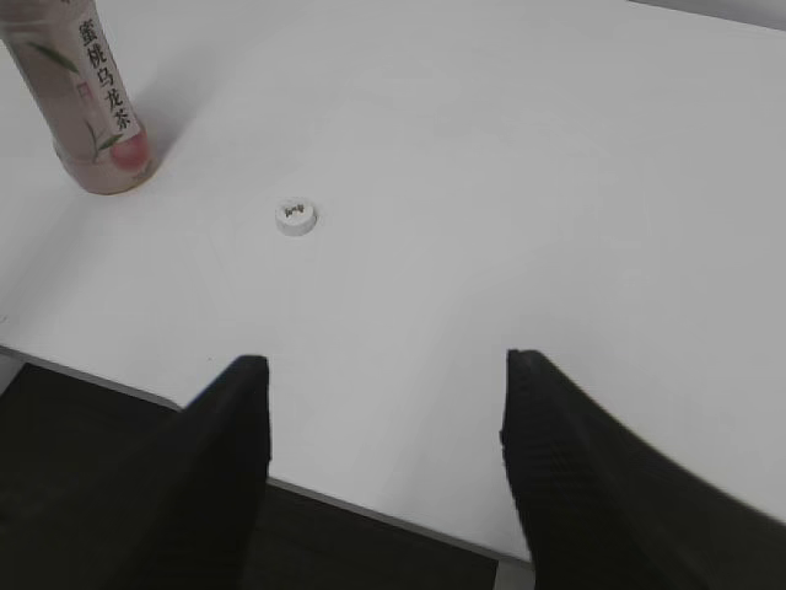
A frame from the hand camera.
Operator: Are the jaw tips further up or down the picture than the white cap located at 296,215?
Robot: The jaw tips are further down in the picture.
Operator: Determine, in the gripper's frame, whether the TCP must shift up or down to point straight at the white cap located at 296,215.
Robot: It's down in the gripper's frame.
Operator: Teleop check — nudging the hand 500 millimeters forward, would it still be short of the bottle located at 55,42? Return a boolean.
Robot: false
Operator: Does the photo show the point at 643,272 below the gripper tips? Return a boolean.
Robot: False.
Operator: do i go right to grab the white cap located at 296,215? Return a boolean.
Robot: false
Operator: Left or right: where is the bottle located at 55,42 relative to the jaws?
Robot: Left, as far as I can tell.
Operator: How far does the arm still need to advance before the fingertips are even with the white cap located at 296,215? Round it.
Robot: Something like 32 centimeters.
